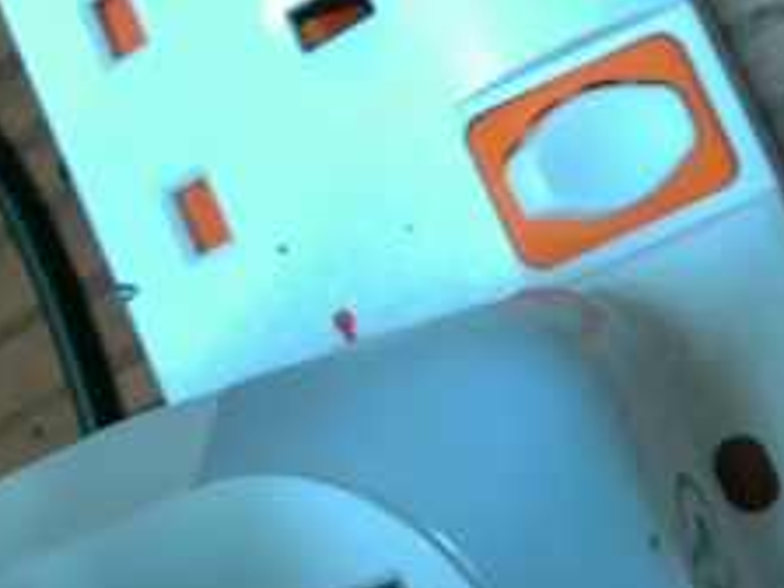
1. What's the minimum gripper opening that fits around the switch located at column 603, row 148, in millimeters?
Probably around 11 mm.
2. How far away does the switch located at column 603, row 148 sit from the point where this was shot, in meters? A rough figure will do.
Depth: 0.10 m.
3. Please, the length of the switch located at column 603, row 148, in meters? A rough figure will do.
Roughly 0.02 m.
